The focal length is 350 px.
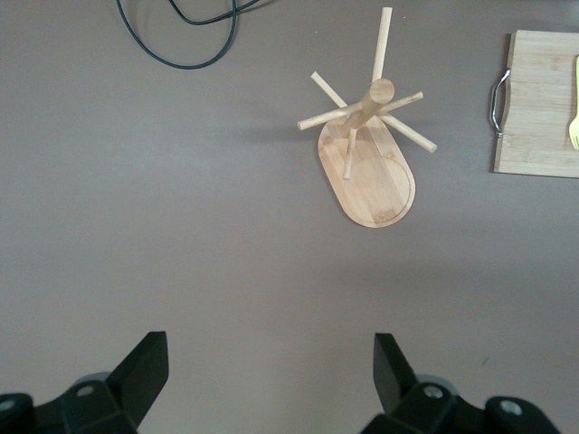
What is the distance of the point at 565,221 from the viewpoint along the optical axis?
639 millimetres

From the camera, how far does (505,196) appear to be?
63.7 centimetres

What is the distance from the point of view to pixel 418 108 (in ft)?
2.047

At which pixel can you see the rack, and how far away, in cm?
(365,149), 62.4 cm

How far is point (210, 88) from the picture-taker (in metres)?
0.629

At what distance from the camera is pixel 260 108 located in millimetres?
631

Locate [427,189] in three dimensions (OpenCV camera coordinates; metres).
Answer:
(0.247, -0.058, 0.639)

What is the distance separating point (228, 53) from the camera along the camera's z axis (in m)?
0.622

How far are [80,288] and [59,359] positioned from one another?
154 mm

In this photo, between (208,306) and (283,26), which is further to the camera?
(208,306)

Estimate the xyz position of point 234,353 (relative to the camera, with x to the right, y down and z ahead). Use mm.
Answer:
(-112, 258, 681)

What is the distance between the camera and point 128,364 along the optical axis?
0.121m

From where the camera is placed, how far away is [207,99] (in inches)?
24.85

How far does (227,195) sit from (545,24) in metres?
0.633

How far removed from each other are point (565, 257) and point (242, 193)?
61.1 centimetres

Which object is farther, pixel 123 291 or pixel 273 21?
pixel 123 291

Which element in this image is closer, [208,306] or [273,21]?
[273,21]

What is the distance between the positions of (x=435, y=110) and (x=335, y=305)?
1.312ft
